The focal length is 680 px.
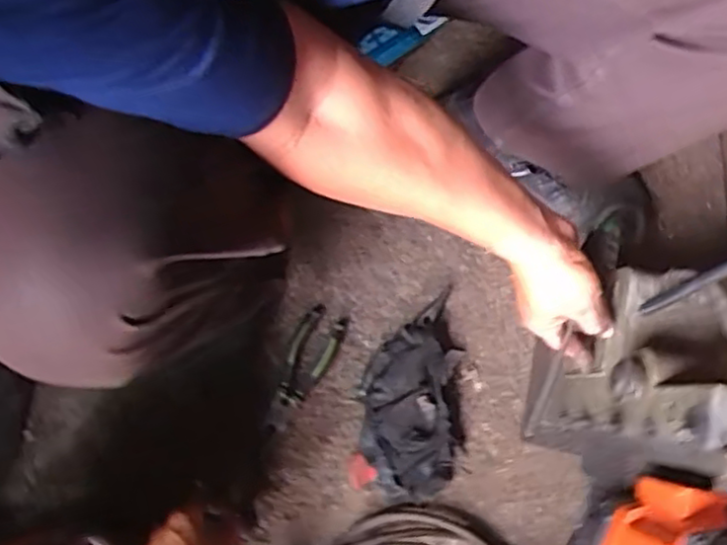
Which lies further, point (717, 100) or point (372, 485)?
point (372, 485)

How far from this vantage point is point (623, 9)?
0.486m

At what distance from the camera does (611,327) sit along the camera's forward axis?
601mm

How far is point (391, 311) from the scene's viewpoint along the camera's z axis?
2.733 feet

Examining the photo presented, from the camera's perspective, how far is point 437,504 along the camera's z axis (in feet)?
2.573

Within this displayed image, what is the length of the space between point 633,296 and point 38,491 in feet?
2.114

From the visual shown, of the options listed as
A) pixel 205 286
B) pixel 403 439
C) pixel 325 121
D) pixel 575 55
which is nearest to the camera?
pixel 205 286

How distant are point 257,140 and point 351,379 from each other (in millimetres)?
446

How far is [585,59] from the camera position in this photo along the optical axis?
0.592 m

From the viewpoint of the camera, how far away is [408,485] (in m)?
0.782

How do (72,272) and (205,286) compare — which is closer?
(72,272)

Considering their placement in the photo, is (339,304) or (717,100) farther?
(339,304)

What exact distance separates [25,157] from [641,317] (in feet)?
1.622

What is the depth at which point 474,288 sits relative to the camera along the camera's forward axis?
0.839m

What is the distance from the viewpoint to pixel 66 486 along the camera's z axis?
0.759 metres

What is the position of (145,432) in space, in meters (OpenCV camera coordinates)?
(-0.261, 0.193, 0.826)

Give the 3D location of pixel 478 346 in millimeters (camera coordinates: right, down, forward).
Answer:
(140, 90, 829)

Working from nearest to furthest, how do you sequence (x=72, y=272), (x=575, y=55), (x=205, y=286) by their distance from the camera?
1. (x=72, y=272)
2. (x=205, y=286)
3. (x=575, y=55)

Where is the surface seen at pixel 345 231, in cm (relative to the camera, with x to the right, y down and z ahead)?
(-2.2, -5.1, 84.6)

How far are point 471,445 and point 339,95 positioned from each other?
508 millimetres

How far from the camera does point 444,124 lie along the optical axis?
0.491 m

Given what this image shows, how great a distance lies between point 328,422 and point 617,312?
0.360 meters

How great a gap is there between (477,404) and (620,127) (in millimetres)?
372
